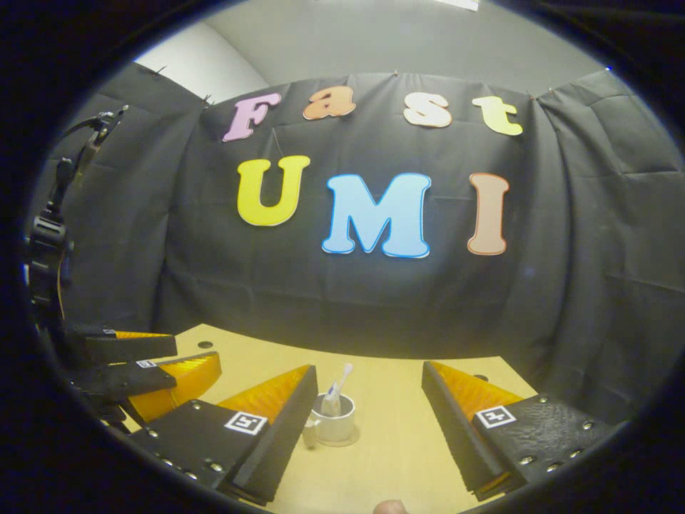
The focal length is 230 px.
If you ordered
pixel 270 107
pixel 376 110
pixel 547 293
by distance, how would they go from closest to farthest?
1. pixel 547 293
2. pixel 376 110
3. pixel 270 107

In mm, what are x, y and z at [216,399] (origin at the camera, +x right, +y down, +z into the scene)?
(-295, 352, 359)

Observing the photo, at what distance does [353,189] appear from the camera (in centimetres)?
73.6

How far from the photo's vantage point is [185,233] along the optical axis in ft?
2.89

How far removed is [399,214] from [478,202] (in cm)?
27.1

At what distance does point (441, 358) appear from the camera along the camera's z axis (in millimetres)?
653

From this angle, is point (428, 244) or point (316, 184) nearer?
point (428, 244)

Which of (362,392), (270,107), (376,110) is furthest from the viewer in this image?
(270,107)

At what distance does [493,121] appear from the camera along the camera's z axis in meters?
0.62

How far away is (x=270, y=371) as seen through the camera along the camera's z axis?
1.714ft

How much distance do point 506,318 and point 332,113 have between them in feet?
3.61

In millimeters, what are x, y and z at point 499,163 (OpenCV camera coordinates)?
(548, -393, 617)

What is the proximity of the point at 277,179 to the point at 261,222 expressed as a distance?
0.633 feet

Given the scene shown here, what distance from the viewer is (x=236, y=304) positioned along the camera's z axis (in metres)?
0.83

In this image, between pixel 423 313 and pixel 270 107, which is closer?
pixel 423 313

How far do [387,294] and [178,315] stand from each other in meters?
1.02

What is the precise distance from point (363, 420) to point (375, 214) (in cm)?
64.4

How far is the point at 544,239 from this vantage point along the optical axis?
1.827ft

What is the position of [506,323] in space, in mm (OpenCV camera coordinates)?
(544, 251, 597)

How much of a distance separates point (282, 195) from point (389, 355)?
0.74 metres

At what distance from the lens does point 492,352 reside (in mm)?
606

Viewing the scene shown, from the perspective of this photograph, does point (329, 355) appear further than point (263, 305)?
No

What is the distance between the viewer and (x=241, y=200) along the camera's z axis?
2.713 ft
